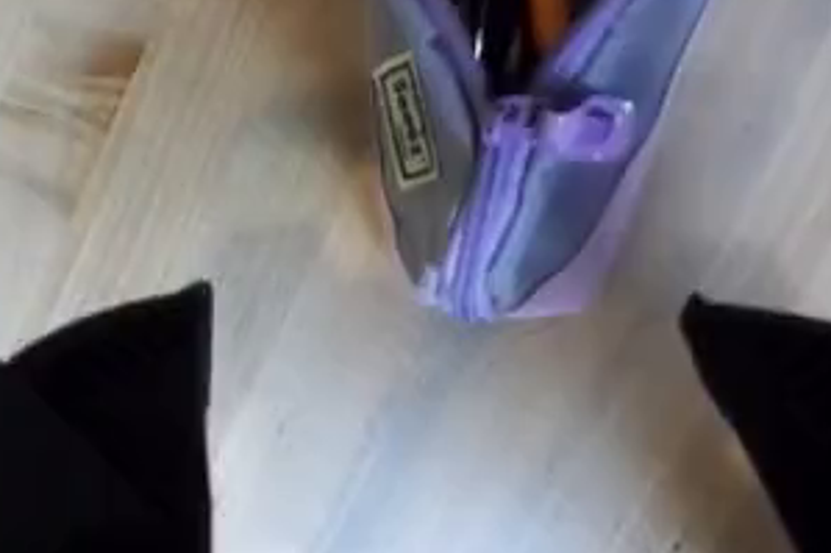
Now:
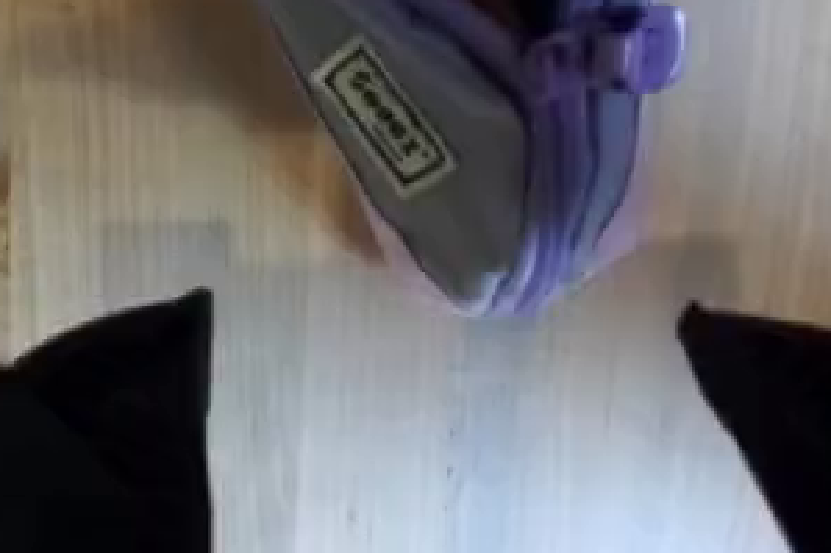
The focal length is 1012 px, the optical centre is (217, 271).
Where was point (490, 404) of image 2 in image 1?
[425, 389]
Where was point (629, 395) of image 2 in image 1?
[535, 430]
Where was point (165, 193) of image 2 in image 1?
[248, 120]
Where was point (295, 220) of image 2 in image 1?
[337, 183]
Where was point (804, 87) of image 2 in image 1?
[777, 246]
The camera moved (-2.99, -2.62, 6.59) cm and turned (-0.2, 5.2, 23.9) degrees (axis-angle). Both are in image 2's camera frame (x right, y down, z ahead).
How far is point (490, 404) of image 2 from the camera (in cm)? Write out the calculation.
Match in image 1: (425, 389)
Lens distortion: small
With the camera's turn undone = (425, 389) rotated by (0.2, -5.2, -23.9) degrees = (362, 310)
Disparity in x = 362 - 490 = -128 px
Pixels from centre = 362 - 217 = 145 px
Depth = (focal length * move right - pixels from centre * move ahead) / disparity = (1012 * (-2.99) - 145 * 6.59) / (-128) = (-3025.88 - 955.55) / (-128) = -3981.43 / (-128) = 31.1 cm
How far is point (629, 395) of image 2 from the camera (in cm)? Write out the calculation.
Match in image 1: (535, 430)
Lens distortion: small
With the camera's turn undone = (535, 430) rotated by (0.2, -5.2, -23.9) degrees = (474, 302)
Disparity in x = 474 - 629 = -155 px
Pixels from centre = 474 - 217 = 257 px
Depth = (focal length * move right - pixels from centre * move ahead) / disparity = (1012 * (-2.99) - 257 * 6.59) / (-155) = (-3025.88 - 1693.63) / (-155) = -4719.51 / (-155) = 30.4 cm
